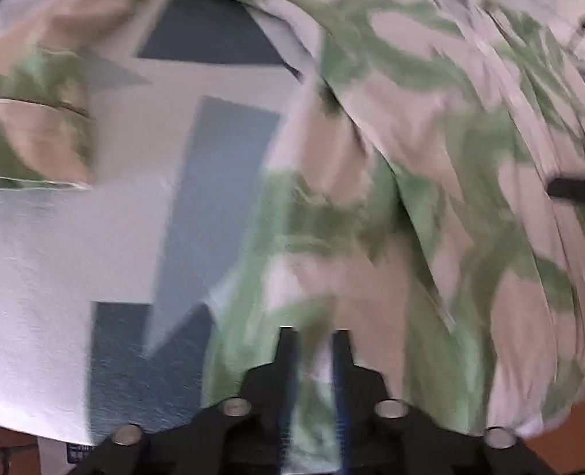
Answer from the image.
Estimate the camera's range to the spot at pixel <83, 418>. From the lens, the spot at pixel <83, 418> is about 0.109 metres away.
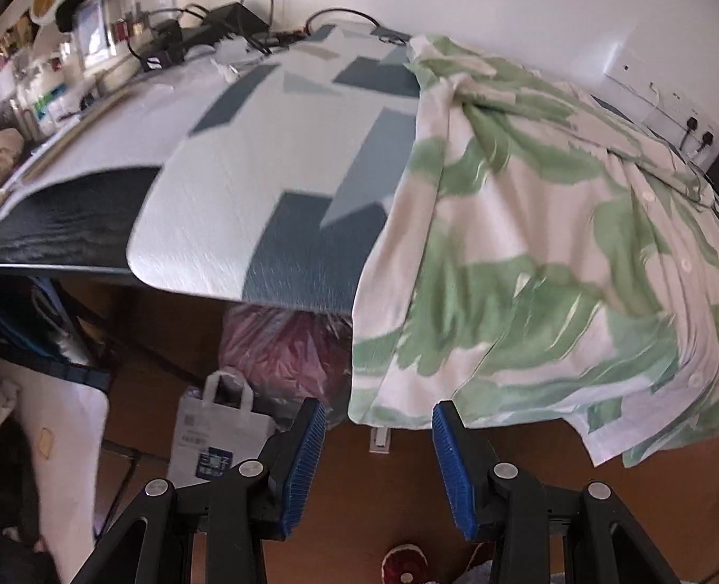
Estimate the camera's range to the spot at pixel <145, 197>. From the lens, the spot at pixel <145, 197> is about 0.164 metres away.
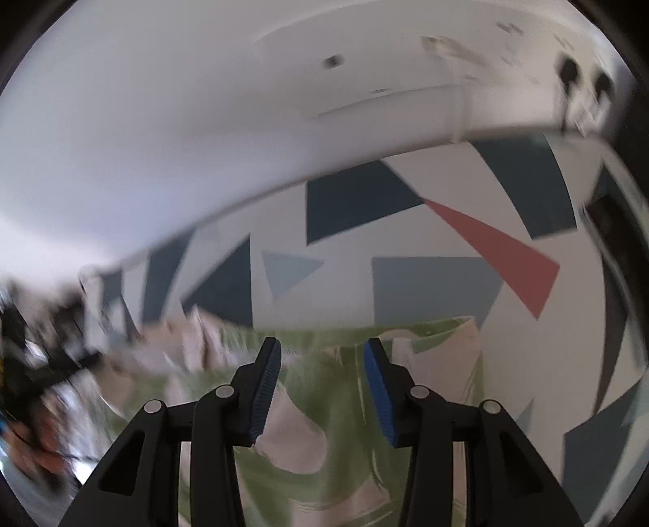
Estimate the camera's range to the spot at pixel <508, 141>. From the lens, the spot at pixel <508, 141> is about 0.176 metres away.
